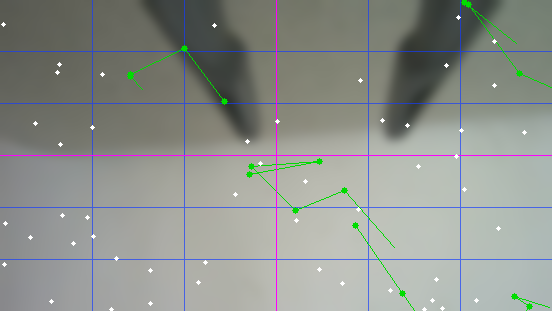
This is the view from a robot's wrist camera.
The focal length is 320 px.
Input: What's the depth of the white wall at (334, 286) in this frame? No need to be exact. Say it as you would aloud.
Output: Forty-six centimetres.
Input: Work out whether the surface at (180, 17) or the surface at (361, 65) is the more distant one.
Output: The surface at (361, 65).
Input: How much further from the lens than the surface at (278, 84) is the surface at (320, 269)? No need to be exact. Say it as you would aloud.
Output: Fourteen centimetres.
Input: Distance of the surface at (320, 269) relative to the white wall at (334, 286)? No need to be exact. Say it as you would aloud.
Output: Three centimetres.
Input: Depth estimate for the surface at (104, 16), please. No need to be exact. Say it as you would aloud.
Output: Twenty-seven centimetres.
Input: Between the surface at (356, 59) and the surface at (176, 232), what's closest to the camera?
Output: The surface at (356, 59).
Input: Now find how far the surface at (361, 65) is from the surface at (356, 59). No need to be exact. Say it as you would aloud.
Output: One centimetre.
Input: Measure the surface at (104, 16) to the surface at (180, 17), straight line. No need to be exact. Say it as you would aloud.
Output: Twenty-five centimetres.
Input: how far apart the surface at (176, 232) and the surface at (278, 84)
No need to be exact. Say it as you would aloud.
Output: Thirty-eight centimetres.
